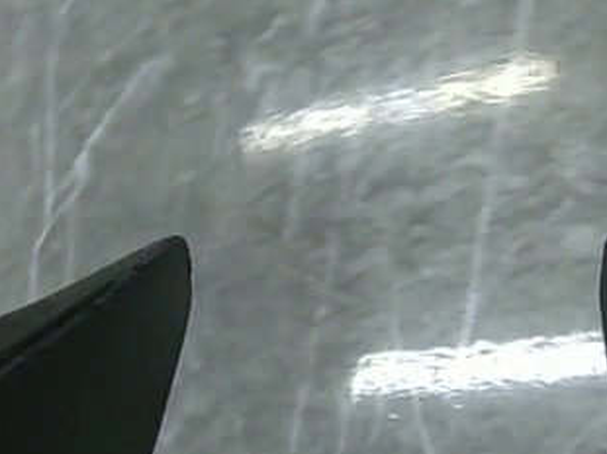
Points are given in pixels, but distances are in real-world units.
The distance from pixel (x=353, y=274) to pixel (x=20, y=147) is 24cm.
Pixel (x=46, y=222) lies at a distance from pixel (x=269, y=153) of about 17cm.
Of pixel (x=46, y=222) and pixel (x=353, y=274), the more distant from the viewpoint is pixel (x=46, y=222).
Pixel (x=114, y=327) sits 12cm from the camera.
